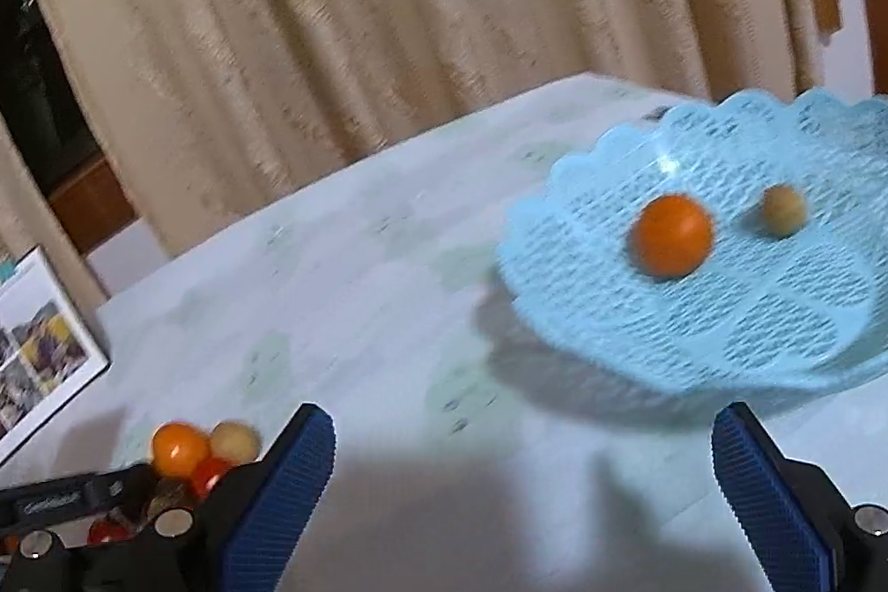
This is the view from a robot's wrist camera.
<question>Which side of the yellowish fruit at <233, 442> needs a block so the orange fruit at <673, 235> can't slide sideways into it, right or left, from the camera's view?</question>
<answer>right</answer>
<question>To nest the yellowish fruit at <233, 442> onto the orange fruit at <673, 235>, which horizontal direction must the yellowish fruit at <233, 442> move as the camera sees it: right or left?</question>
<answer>right</answer>
